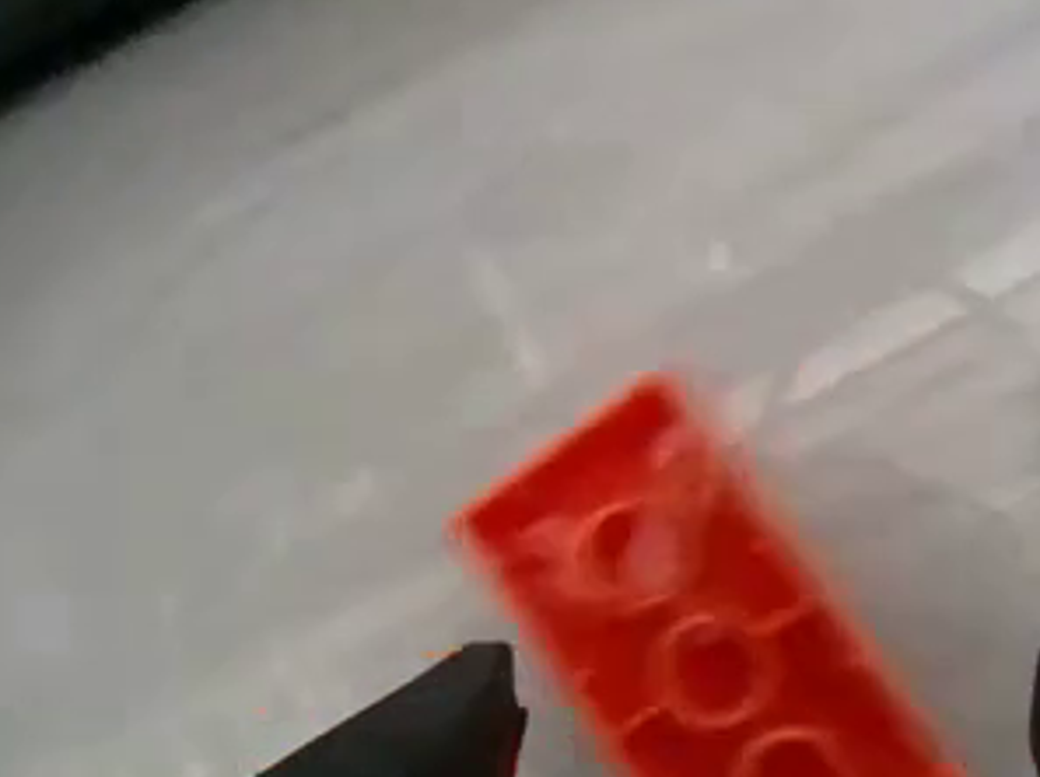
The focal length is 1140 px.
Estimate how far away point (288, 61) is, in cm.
16.6
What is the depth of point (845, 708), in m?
0.127
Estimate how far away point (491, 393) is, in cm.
16.1
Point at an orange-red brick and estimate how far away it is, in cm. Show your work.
Pixel: (723, 680)
Opposite edges: (605, 755), (829, 598)
Apparent size = sqrt((829 - 605)^2 + (755 - 598)^2) = 274 px
Actual size: about 3.1 cm
Depth = focal length * actual size / apparent size = 1140 * 3.1 / 274 = 12.9 cm
